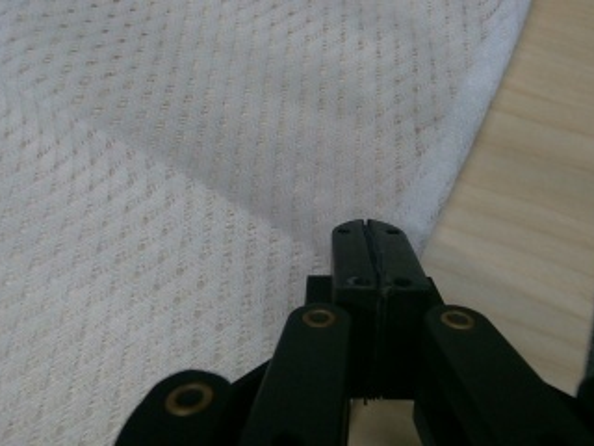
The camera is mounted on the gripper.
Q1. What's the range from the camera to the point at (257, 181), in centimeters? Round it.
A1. Approximately 14 centimeters

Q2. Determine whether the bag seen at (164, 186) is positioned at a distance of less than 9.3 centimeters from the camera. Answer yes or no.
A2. No

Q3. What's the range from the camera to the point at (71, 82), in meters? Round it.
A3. Approximately 0.15 meters

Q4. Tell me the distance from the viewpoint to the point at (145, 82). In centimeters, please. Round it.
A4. Approximately 15 centimeters

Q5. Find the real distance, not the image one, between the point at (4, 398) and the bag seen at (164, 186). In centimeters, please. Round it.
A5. Approximately 8 centimeters

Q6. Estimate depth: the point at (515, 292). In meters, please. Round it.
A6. Approximately 0.11 meters

